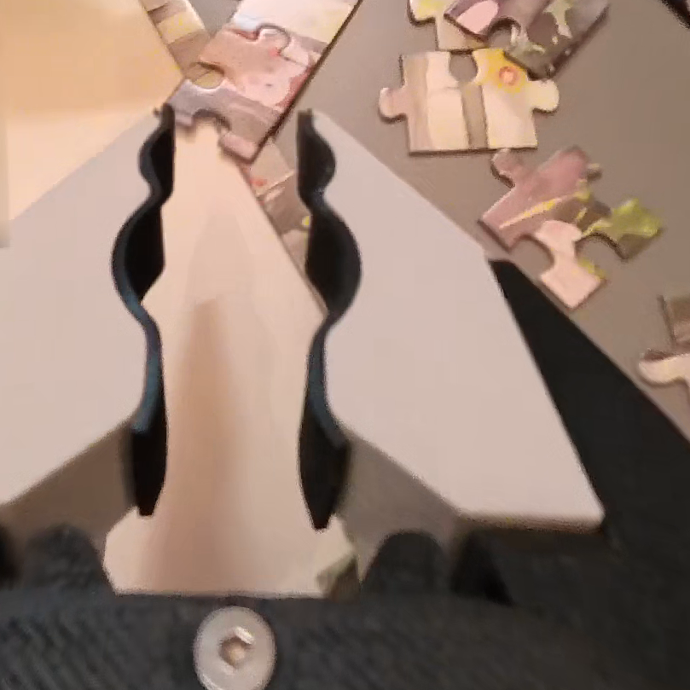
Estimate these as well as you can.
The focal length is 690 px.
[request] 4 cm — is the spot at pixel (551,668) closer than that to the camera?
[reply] no
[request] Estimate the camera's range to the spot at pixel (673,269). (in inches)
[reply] ~7 in
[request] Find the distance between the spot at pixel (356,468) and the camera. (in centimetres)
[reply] ~8 cm
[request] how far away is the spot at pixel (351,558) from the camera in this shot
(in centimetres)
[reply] ~17 cm
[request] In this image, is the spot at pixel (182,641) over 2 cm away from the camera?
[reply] yes
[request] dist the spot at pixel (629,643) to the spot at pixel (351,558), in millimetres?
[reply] ~113 mm
